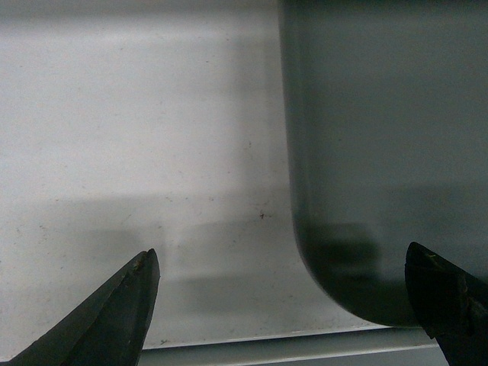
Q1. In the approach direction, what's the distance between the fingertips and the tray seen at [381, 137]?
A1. 4.0 centimetres

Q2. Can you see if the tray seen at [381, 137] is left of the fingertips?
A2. No

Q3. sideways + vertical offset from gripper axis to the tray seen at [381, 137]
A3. Right 4.4 centimetres, up 2.6 centimetres

